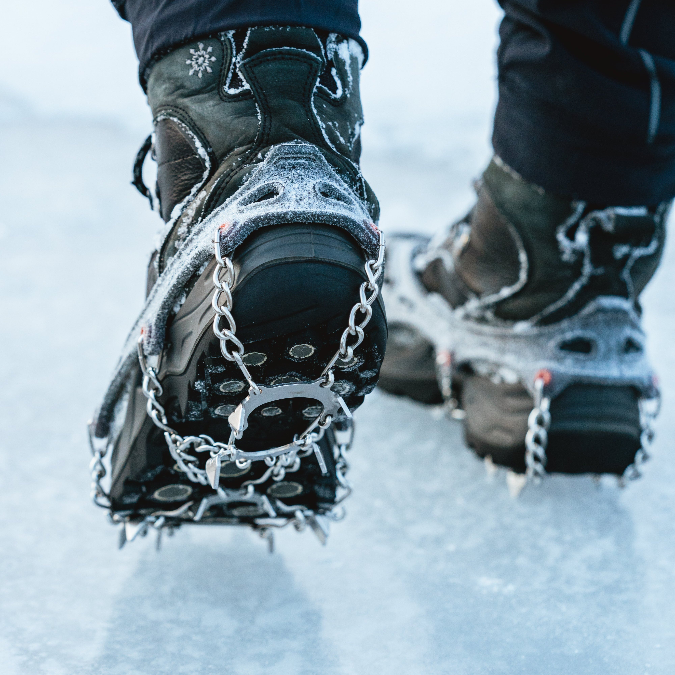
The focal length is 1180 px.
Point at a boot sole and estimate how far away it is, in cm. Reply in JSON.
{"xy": [277, 351], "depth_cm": 52.3}
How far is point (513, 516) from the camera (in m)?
0.765
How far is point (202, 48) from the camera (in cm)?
54.7
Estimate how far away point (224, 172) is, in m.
0.548
